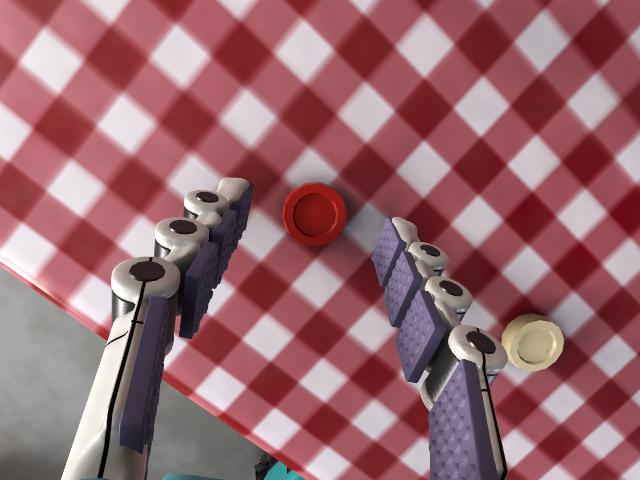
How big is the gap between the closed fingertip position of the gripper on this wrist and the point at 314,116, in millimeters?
65

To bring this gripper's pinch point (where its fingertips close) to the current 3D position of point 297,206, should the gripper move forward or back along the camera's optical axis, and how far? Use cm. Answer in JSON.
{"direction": "forward", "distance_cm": 2.9}

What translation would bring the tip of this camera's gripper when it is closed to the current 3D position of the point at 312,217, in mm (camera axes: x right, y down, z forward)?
(-2, -11, 30)

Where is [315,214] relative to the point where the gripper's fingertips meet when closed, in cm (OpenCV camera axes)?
(0.0, -1.3, 3.0)

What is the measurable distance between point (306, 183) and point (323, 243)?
0.030 m

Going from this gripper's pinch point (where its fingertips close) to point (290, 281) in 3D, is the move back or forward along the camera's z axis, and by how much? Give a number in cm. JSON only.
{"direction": "forward", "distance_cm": 4.4}

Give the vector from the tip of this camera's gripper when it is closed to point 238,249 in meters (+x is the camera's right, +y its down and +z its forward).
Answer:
(-0.039, 0.004, 0.039)

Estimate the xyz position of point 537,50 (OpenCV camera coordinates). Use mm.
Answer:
(103, -89, 177)

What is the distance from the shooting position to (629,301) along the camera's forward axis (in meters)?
0.208

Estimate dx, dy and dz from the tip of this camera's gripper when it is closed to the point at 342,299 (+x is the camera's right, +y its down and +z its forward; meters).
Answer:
(0.014, 0.031, 0.048)

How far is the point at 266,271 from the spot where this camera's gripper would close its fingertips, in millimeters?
52

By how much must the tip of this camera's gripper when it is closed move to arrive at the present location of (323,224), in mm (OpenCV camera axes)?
(4, -8, 31)

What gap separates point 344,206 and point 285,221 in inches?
1.14

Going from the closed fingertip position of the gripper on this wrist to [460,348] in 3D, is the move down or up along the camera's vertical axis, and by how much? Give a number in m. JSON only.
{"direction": "down", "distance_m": 0.027}

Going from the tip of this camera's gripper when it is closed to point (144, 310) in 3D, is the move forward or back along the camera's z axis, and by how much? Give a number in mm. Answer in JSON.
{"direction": "back", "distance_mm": 70}

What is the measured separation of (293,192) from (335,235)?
29mm

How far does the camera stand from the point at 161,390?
103.3cm

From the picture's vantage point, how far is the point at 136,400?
0.061 meters

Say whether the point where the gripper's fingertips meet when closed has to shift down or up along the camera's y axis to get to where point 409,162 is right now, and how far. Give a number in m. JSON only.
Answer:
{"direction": "up", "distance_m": 0.038}

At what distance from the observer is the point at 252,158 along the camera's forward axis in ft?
0.589
